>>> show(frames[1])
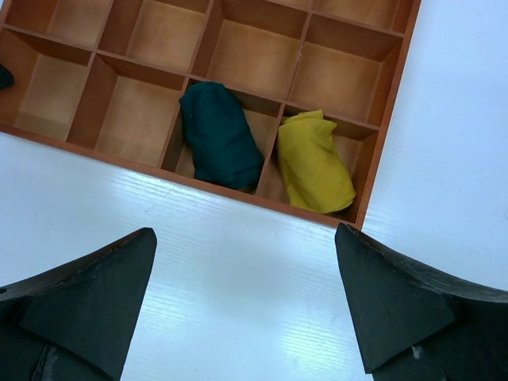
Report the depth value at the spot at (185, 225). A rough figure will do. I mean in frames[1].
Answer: Approx. 299mm
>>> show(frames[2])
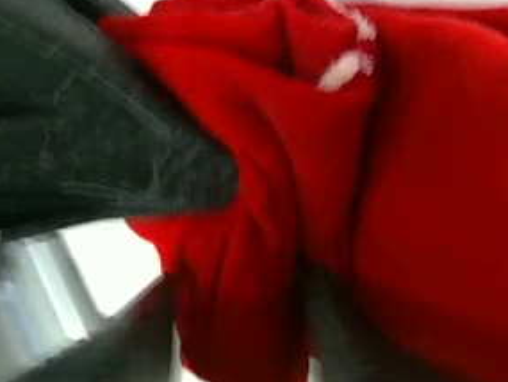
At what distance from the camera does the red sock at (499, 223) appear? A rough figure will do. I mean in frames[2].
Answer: Approx. 110mm
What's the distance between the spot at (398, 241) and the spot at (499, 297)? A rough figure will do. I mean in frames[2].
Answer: Approx. 20mm
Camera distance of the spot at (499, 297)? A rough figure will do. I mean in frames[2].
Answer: Approx. 113mm
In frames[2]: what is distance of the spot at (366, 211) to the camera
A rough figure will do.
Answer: Approx. 128mm
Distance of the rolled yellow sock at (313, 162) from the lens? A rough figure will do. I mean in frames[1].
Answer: Approx. 250mm
